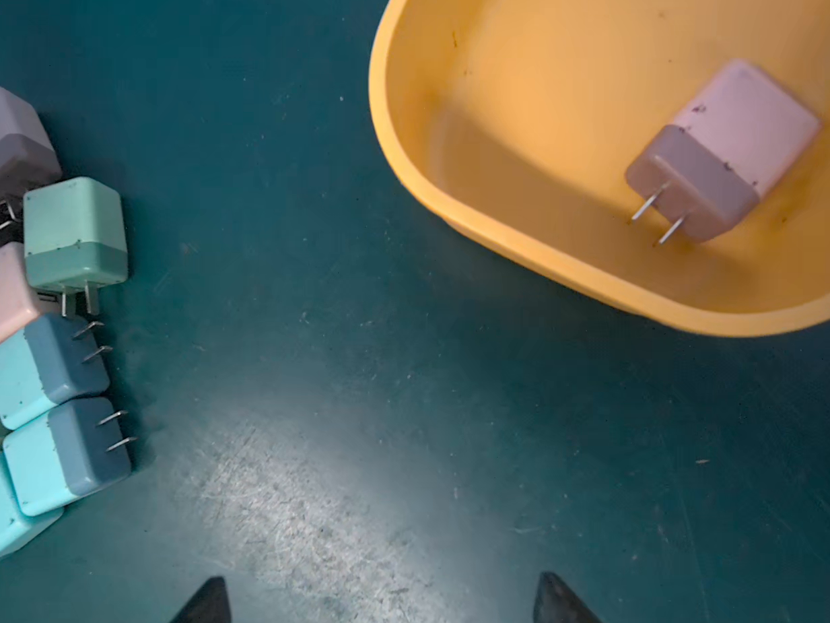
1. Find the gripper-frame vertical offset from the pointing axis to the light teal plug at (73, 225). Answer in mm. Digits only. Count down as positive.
-42
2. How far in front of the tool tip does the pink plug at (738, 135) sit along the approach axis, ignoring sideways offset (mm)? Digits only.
116
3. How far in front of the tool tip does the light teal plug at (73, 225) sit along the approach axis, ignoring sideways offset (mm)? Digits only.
161
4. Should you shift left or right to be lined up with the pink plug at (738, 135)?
right
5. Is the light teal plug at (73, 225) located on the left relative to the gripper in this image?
yes
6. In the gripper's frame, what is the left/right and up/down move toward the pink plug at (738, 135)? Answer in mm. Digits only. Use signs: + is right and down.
125, -81
